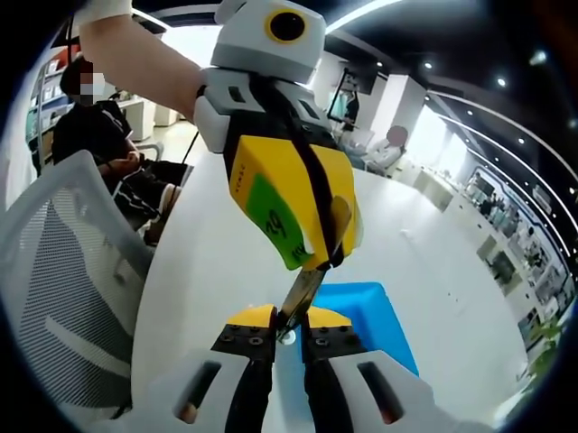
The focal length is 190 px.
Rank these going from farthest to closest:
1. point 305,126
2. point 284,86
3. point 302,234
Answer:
point 284,86, point 305,126, point 302,234

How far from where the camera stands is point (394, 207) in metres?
0.617

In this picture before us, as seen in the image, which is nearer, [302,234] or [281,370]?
[302,234]

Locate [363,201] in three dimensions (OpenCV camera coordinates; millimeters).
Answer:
(229, -62, 564)

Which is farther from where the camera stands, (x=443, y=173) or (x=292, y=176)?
(x=443, y=173)

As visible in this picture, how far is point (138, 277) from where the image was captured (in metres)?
0.252

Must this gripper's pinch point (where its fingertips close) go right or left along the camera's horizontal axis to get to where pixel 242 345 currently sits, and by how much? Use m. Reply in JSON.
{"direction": "left", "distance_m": 0.025}

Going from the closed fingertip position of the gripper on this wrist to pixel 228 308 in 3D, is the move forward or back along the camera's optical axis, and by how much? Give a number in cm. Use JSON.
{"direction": "forward", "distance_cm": 7.6}

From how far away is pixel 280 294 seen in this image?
238 millimetres

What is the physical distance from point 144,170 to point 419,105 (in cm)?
487.4

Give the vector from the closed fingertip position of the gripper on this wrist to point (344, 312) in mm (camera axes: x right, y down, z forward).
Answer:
(70, 62, 107)

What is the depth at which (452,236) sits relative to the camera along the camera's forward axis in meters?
0.612

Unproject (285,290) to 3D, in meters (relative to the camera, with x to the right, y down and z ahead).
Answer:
(-0.006, 0.093, 0.245)

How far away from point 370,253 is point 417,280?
0.426 ft

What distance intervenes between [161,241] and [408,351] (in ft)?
1.189

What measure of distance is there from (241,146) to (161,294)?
218 mm

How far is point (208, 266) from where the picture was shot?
0.782ft

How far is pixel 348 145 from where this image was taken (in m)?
2.220

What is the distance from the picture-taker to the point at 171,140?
2.438m

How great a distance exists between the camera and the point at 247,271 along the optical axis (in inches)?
9.95

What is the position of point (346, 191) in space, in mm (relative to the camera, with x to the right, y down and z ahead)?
(21, -11, 68)

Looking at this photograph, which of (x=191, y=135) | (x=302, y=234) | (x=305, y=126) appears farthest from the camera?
(x=191, y=135)

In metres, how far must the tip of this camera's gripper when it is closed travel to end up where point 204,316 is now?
0.125

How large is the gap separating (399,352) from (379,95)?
187.53 inches

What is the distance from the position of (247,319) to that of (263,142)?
0.274 feet

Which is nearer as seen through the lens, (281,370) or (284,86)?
(284,86)

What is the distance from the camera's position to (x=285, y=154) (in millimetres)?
64
